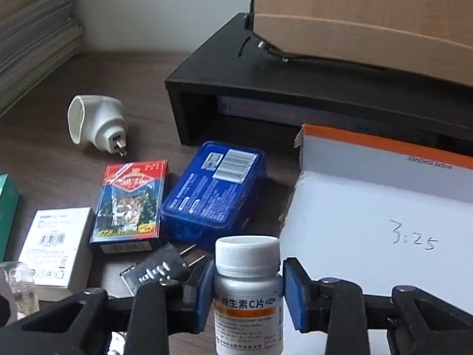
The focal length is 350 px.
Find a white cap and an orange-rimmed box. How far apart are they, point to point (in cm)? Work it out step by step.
White cap: pixel (239, 255), depth ≈ 13.0 cm
Orange-rimmed box: pixel (379, 215), depth ≈ 26.6 cm
Gap in the image plane ≈ 11.0 cm
Depth gap = 26.6 - 13.0 = 13.6 cm
Straight-line distance = √(gap in the image plane² + depth gap²) = √(11.0² + 13.6²) = 17.5 cm
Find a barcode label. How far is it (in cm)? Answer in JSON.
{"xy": [237, 162], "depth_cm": 27.9}
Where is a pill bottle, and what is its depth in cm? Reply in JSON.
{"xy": [247, 291], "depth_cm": 12.5}
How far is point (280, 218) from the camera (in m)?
0.275
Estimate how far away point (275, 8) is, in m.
0.294
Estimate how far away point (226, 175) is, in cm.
27.0
